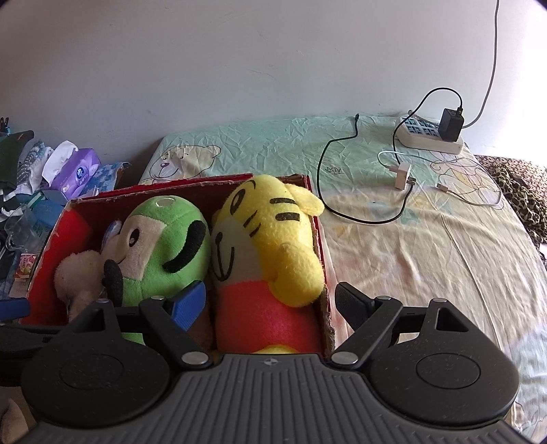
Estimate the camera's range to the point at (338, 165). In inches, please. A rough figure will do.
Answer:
18
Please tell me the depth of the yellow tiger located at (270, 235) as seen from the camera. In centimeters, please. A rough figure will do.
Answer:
16
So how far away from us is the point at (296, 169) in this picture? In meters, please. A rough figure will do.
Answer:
0.45
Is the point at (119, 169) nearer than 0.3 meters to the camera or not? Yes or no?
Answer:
no
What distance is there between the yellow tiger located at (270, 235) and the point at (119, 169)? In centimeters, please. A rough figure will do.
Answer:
53
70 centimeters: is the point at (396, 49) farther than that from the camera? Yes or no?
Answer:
no
